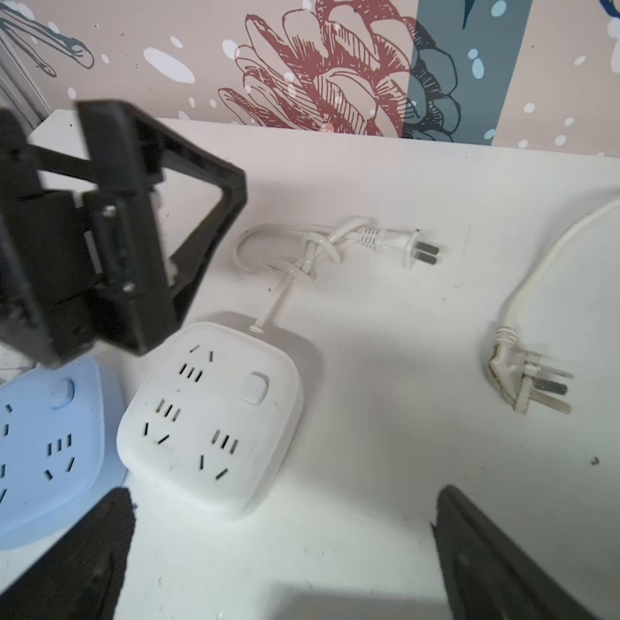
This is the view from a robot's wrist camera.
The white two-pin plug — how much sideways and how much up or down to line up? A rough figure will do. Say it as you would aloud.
right by ten centimetres, up by zero centimetres
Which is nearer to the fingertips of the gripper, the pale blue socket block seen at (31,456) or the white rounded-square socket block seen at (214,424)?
the white rounded-square socket block
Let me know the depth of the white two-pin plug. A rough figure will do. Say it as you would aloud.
twenty-six centimetres
